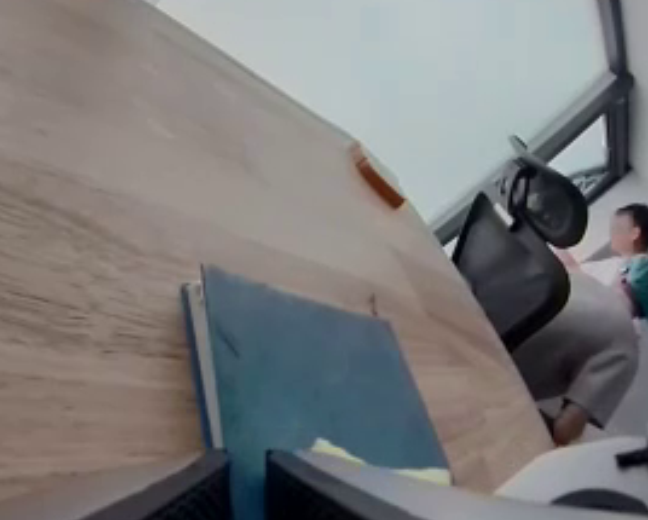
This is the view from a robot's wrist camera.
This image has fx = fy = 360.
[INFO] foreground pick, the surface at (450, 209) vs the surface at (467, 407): The surface at (467, 407).
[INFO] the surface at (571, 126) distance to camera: 1505 mm.
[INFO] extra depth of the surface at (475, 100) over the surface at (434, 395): 994 mm.
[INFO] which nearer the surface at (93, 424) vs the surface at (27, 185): The surface at (93, 424).
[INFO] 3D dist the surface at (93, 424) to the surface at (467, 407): 304 mm.
